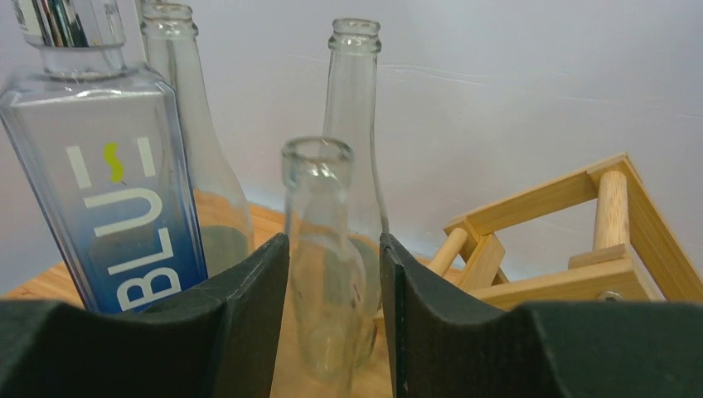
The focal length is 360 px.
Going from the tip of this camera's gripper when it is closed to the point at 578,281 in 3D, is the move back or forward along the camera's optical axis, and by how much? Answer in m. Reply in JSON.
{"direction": "back", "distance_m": 0.022}

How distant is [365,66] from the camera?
0.211m

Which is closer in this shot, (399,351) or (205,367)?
(205,367)

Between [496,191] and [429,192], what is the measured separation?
83 mm

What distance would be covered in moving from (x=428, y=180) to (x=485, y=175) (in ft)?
0.234

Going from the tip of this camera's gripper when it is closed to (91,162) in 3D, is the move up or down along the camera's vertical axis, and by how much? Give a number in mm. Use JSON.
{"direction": "up", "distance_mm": 34}

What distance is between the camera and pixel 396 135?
45.9cm

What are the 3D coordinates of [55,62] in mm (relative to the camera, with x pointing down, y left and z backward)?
(-52, 113, -137)

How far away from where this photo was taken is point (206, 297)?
8.2 cm

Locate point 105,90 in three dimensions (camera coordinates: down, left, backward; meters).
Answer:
(-0.042, 0.097, -0.141)

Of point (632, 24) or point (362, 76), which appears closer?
point (362, 76)

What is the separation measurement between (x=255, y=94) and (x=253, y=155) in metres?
0.100

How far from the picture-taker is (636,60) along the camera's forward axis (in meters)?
0.332

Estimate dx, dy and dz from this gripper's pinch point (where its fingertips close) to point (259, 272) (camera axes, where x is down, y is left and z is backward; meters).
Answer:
(0.002, 0.019, 0.050)

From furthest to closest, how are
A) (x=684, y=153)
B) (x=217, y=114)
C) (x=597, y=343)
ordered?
1. (x=217, y=114)
2. (x=684, y=153)
3. (x=597, y=343)

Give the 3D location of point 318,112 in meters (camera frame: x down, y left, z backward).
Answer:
(-0.116, 0.040, -0.488)

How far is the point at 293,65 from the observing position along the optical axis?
1.552ft

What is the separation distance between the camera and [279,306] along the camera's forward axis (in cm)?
12.4

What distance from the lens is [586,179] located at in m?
0.215

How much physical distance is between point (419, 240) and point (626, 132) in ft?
0.885

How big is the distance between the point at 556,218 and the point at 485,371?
445 mm

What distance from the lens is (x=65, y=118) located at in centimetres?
13.5

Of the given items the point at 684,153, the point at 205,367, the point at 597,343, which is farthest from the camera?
the point at 684,153

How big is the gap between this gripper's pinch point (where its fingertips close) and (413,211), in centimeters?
36.2

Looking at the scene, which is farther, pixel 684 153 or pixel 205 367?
pixel 684 153

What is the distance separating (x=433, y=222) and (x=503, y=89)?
0.193 meters

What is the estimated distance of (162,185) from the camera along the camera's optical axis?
167mm
